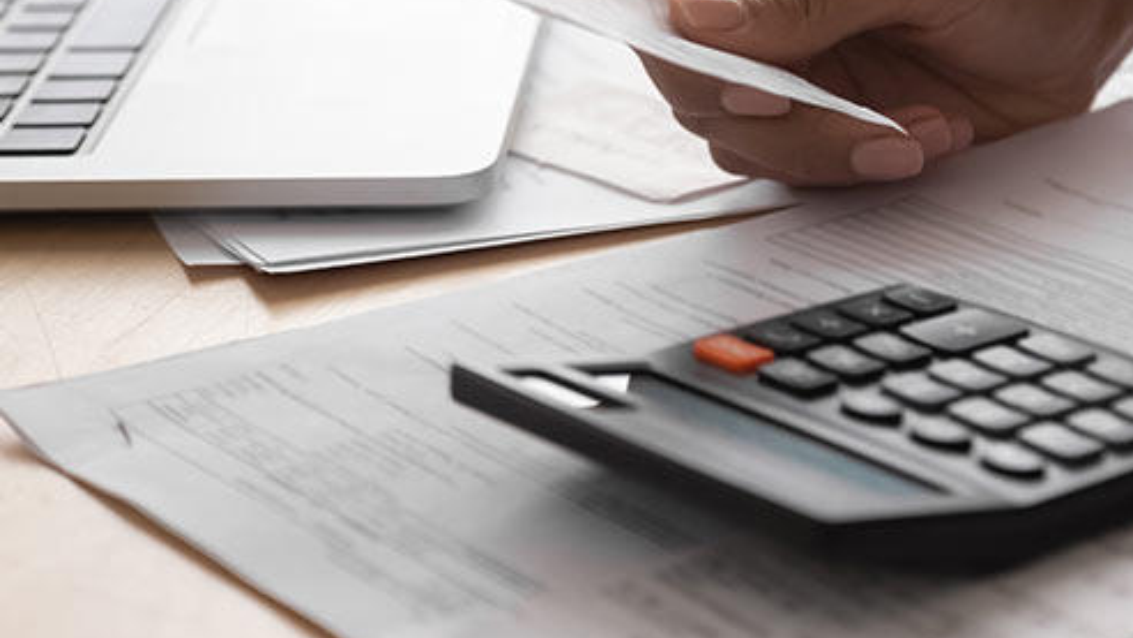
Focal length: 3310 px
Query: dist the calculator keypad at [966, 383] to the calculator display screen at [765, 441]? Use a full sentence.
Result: From the calculator keypad at [966, 383] to the calculator display screen at [765, 441] it is 0.045 m.
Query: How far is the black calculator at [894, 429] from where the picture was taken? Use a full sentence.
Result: Seen from the camera, the black calculator at [894, 429] lies at a depth of 0.636 m.
